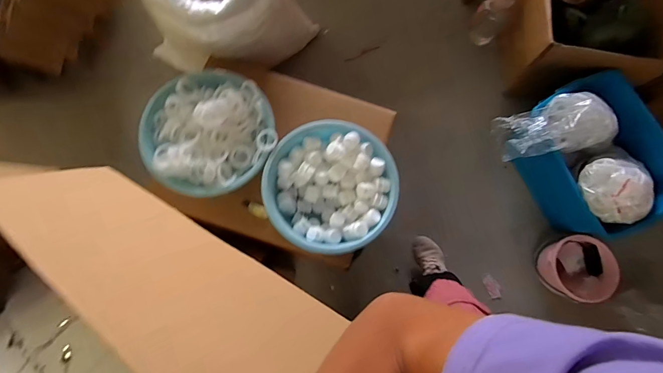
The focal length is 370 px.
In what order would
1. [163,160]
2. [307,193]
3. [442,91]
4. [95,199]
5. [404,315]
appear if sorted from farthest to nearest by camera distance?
[442,91]
[307,193]
[163,160]
[95,199]
[404,315]

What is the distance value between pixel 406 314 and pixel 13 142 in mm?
1636

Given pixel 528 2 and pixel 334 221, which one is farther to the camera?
pixel 528 2

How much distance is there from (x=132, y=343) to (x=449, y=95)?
190.5 cm

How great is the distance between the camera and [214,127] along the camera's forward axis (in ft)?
3.236

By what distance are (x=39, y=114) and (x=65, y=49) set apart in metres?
0.339

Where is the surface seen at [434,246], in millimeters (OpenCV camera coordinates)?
(359, 210, 1281)

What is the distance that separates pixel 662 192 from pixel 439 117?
1.023 m

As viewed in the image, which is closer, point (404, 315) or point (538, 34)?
point (404, 315)

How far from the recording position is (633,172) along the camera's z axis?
1.124m

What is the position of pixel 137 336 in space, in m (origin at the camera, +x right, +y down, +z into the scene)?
(-0.206, 0.160, 0.390)

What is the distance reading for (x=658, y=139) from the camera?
51.83 inches

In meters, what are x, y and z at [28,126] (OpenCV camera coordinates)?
(-1.118, -0.221, 1.353)

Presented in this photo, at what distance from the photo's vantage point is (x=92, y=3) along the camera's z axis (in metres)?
1.085

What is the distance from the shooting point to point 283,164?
1024 mm

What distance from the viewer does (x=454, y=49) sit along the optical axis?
1.830m

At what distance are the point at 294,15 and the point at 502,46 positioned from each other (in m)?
0.941

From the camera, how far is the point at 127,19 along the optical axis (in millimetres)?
1342

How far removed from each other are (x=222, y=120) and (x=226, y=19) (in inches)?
11.04

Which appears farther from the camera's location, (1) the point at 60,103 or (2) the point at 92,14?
(1) the point at 60,103

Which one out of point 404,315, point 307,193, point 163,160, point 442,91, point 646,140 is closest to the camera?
point 404,315

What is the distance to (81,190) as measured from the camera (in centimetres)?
63.5

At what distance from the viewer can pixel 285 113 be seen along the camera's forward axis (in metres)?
1.268
